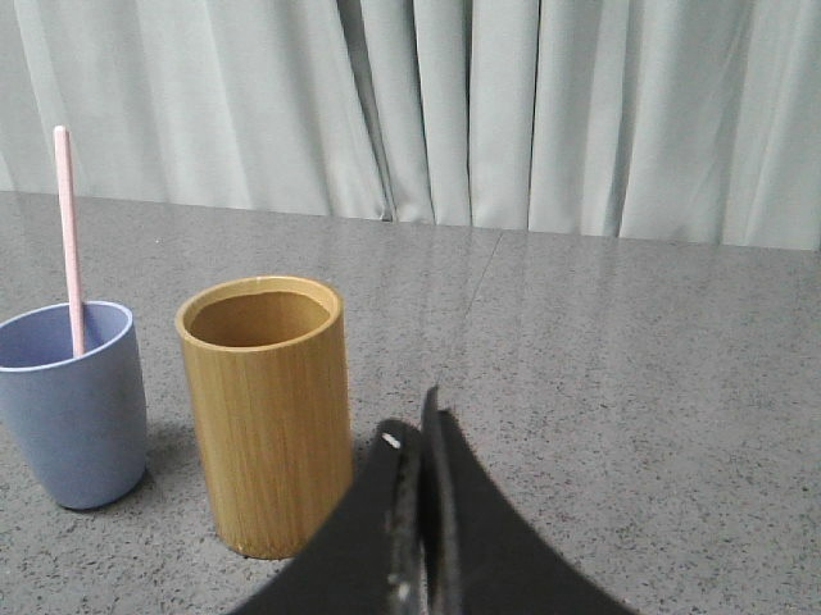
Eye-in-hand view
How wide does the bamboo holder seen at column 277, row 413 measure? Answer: 7.6cm
